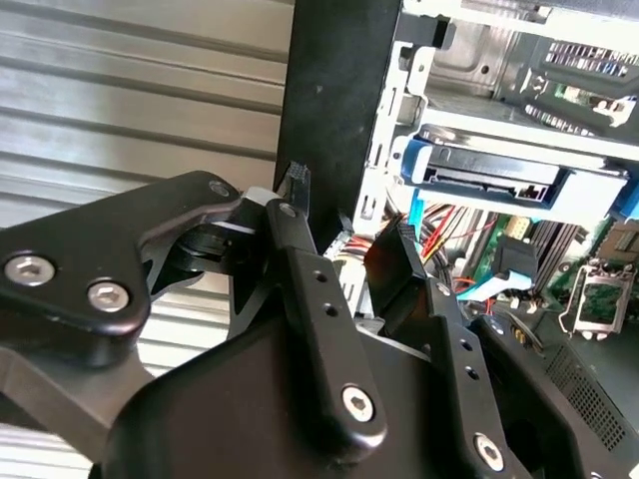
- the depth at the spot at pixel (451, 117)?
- 0.168 metres
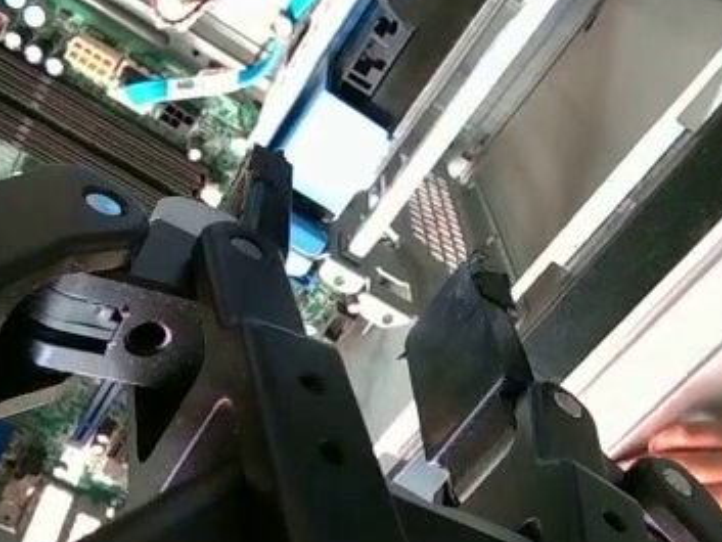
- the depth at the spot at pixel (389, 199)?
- 0.218 metres
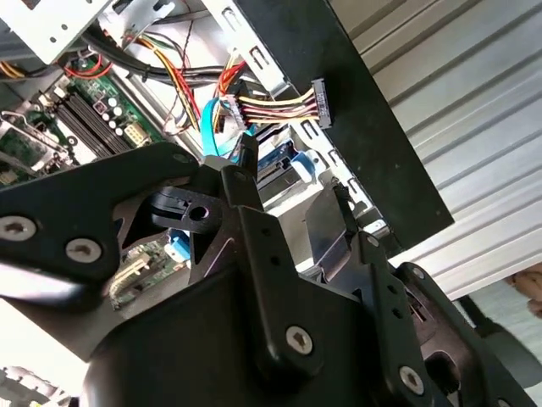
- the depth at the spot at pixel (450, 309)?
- 0.107 metres
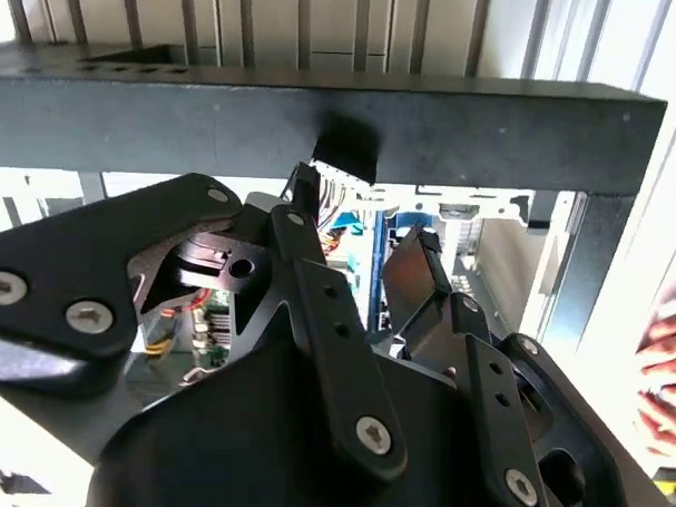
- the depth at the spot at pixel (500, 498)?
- 0.065 metres
